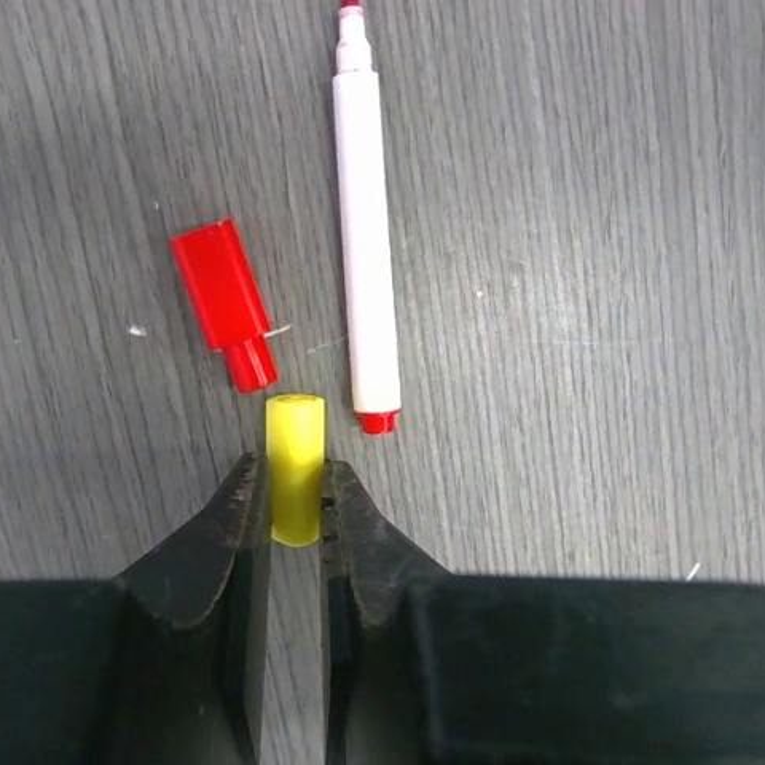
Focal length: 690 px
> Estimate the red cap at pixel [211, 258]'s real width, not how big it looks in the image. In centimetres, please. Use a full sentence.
Edge to edge, the red cap at pixel [211, 258] spans 1.2 centimetres.
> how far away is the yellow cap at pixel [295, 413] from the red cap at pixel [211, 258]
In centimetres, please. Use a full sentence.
The vector from the red cap at pixel [211, 258] to the yellow cap at pixel [295, 413] has a length of 3.4 centimetres.
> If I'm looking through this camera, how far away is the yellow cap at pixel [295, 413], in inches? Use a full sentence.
Looking through the camera, the yellow cap at pixel [295, 413] is about 5.4 inches away.
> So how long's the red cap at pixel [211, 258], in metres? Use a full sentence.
End to end, the red cap at pixel [211, 258] spans about 0.033 metres.
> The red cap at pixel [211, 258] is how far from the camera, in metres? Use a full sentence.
The distance between the lens and the red cap at pixel [211, 258] is 0.132 metres.
